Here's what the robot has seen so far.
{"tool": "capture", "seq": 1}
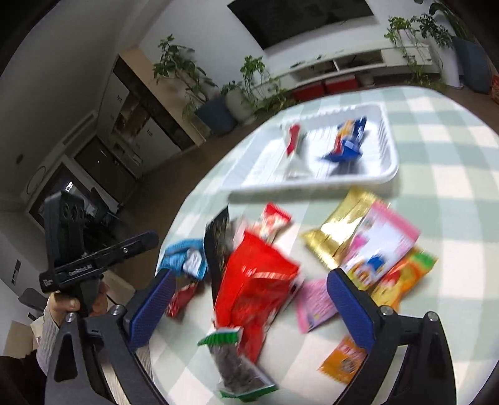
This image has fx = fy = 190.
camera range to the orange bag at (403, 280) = 4.2 inches.
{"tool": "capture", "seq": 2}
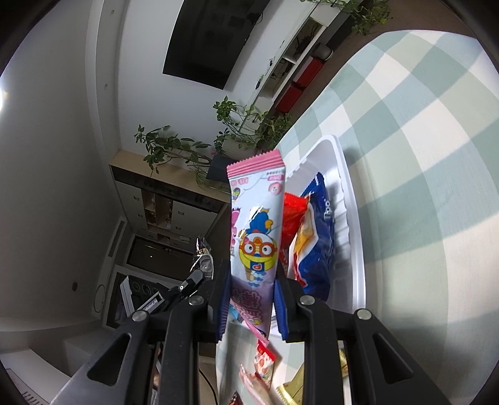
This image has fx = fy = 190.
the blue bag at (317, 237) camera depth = 6.1 inches.
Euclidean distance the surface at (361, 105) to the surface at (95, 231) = 167.3 inches.
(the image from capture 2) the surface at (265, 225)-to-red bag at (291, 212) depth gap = 2.8 inches.
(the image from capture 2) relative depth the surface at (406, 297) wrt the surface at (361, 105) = -3.3 inches.
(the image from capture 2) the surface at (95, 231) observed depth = 114.8 inches.
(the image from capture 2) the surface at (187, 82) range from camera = 68.1 inches.
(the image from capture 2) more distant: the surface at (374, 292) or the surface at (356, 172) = The surface at (356, 172).
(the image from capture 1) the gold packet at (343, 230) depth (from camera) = 6.6 inches.
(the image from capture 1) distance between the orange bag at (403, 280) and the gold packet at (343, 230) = 3.0 inches.
